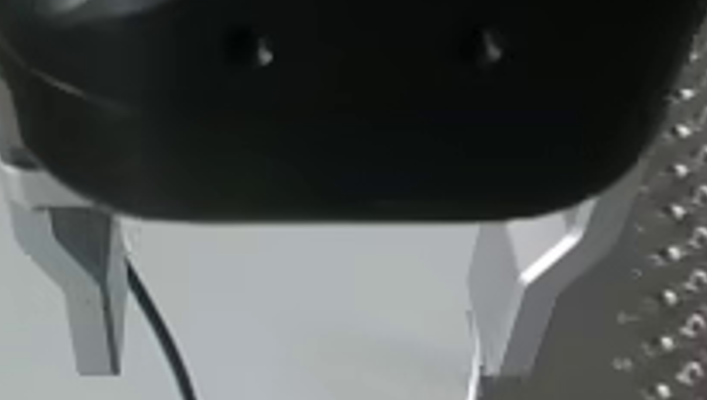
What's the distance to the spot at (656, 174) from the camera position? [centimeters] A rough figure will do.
45cm
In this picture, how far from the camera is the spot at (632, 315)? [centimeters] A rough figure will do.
42cm
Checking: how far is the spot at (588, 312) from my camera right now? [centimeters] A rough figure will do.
42cm
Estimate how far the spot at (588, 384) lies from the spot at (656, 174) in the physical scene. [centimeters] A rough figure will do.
10cm
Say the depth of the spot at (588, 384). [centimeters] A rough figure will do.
40cm
